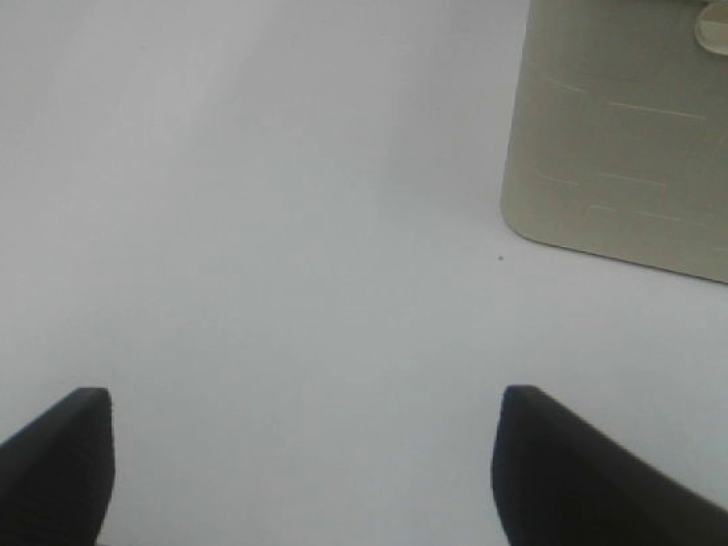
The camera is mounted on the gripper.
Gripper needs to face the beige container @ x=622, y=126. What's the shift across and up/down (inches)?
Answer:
Right: 6.9 in; up: 0.5 in.
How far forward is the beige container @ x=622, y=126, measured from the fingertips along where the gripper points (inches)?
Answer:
9.9 in.
